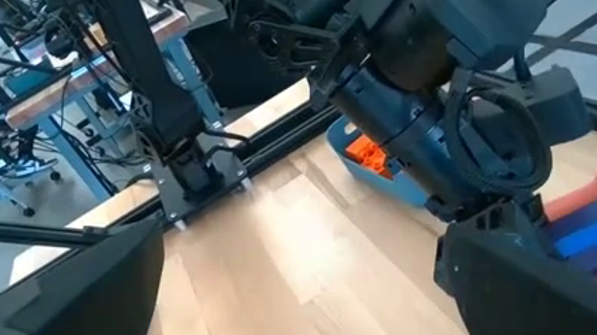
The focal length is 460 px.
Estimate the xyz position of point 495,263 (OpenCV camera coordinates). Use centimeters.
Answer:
(3.7, 1.8, 9.0)

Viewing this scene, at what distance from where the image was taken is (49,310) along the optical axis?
0.06m

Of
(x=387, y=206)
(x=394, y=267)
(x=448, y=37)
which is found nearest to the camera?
(x=448, y=37)

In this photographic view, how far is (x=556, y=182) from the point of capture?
445 millimetres

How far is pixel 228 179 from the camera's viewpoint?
63.8 cm

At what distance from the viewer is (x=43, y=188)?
3027mm

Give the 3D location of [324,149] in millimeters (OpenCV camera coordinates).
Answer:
(35, -25, 639)

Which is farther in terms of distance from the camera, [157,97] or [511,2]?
[157,97]

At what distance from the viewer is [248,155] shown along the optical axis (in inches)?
26.76

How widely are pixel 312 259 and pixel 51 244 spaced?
34.7cm

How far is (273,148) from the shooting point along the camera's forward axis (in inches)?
26.02

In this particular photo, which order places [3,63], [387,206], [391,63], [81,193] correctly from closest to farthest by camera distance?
[391,63]
[387,206]
[3,63]
[81,193]

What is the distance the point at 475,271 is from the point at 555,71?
9.19 inches

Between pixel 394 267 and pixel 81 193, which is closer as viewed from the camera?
pixel 394 267

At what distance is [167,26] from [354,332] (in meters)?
1.62

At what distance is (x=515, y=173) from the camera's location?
0.926 feet

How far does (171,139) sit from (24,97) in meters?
1.47

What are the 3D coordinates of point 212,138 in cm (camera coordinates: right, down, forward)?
(-13.3, -4.5, 69.5)

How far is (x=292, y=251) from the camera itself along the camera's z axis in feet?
1.66

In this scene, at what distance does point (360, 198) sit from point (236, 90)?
88.30 inches

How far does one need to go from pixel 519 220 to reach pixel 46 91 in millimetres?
1841

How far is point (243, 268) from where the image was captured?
0.51 meters

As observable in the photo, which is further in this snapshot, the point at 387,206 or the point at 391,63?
the point at 387,206
